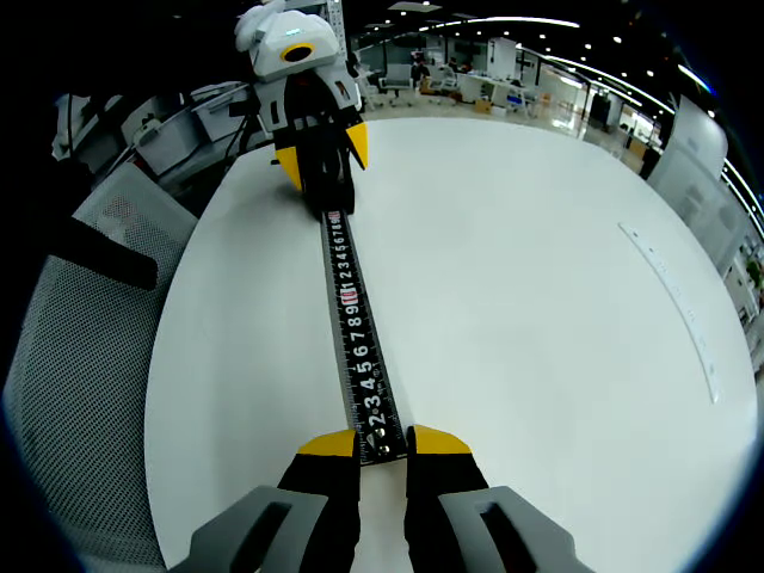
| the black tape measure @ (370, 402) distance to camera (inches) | 4.9 |
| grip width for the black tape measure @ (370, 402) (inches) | 1.0 |
